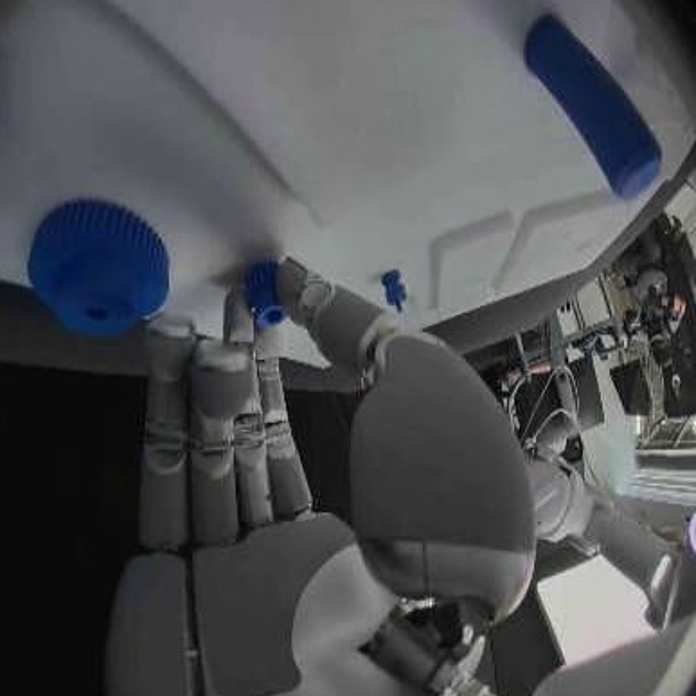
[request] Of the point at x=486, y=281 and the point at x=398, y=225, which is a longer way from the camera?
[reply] Looks like the point at x=486, y=281.
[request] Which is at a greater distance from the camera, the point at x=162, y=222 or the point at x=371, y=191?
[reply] My answer is the point at x=371, y=191.
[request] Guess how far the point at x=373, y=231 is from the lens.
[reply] The point at x=373, y=231 sits about 11.7 cm away.
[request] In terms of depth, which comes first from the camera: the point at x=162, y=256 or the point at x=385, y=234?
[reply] The nearer one is the point at x=162, y=256.
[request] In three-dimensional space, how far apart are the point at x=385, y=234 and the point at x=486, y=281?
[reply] It's about 12.8 cm.
